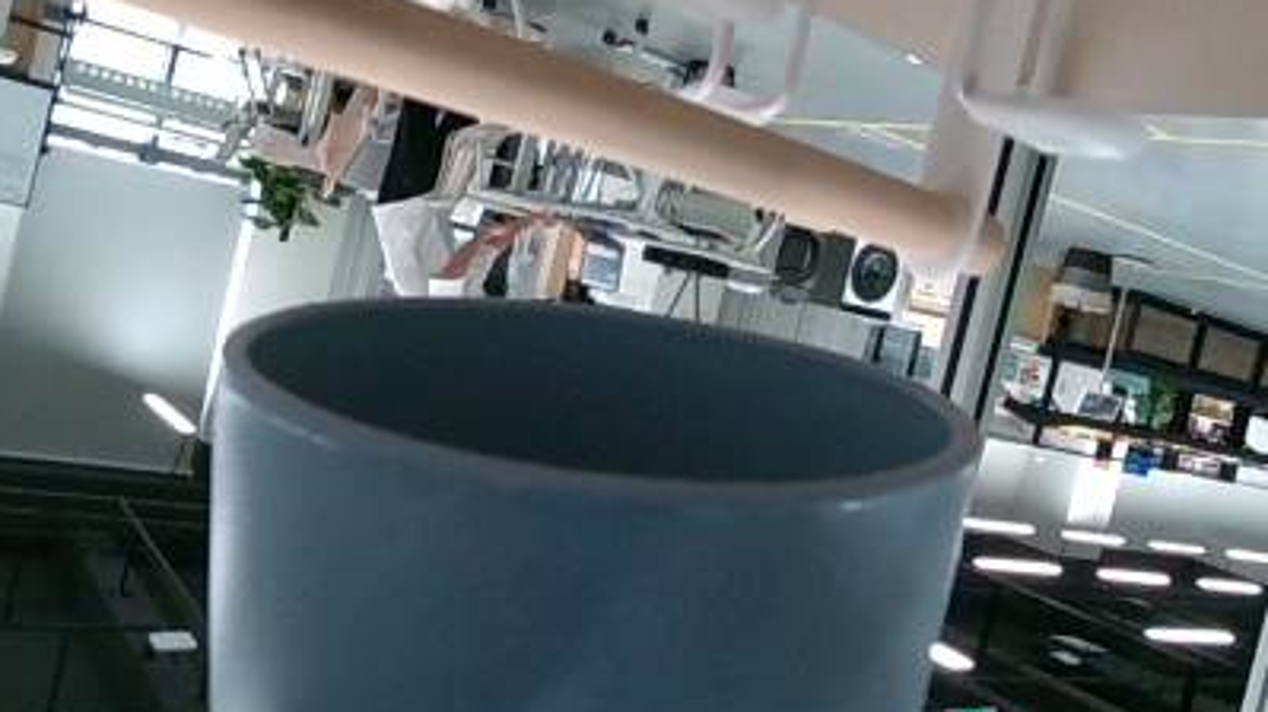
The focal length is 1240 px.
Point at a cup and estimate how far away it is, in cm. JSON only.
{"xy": [579, 586], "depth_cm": 9.2}
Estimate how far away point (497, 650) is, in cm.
9.4
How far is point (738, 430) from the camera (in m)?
0.153
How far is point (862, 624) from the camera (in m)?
0.103
